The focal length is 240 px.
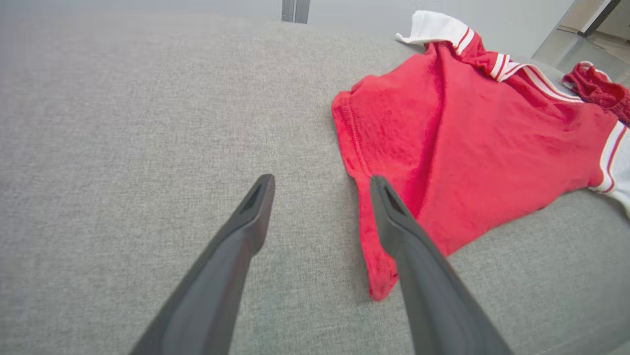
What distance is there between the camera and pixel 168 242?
141 mm

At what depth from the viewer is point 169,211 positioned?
15.1 centimetres

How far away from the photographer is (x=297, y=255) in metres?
0.15

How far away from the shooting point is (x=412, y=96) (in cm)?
21.9

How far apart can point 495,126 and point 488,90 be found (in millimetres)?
72

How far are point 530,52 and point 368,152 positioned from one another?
1.19 m

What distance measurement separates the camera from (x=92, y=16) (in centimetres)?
29.7

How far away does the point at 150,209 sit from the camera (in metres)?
0.15

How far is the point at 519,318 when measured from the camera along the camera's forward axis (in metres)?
0.16

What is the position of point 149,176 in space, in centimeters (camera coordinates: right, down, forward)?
(-11.3, 0.5, 16.2)

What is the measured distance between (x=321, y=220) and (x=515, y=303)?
149mm

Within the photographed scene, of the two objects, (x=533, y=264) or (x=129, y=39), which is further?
(x=129, y=39)

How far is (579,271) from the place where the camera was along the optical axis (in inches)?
7.23

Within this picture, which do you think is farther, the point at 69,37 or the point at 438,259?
the point at 69,37

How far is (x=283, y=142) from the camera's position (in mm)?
198

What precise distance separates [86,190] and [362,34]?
39.2 cm

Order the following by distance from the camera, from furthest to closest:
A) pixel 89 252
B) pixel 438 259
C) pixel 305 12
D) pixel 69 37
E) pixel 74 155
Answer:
1. pixel 305 12
2. pixel 69 37
3. pixel 74 155
4. pixel 89 252
5. pixel 438 259

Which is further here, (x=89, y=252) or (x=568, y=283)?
(x=568, y=283)

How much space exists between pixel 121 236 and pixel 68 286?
0.03 m

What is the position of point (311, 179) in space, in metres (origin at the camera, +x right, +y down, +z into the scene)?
(-0.002, 0.008, 0.182)

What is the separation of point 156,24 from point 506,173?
428 millimetres

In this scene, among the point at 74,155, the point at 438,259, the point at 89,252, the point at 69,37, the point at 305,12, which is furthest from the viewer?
the point at 305,12

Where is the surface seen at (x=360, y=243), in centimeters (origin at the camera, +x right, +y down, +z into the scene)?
(3.1, 5.0, 16.2)
